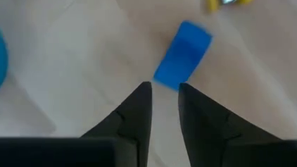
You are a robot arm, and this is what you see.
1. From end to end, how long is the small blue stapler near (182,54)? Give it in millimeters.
39
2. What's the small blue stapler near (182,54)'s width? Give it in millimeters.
19
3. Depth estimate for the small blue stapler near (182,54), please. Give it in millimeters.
125
